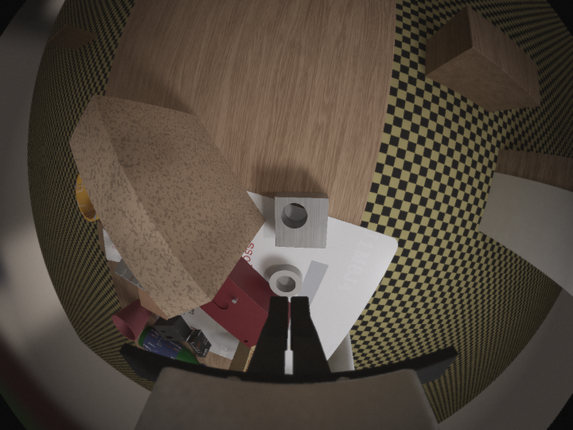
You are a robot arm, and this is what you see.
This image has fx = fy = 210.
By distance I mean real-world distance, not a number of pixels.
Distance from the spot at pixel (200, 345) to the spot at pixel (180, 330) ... 2 inches
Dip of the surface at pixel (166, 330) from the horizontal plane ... 1°
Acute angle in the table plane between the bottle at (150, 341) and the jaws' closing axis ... 23°
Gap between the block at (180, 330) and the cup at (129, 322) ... 1 inch
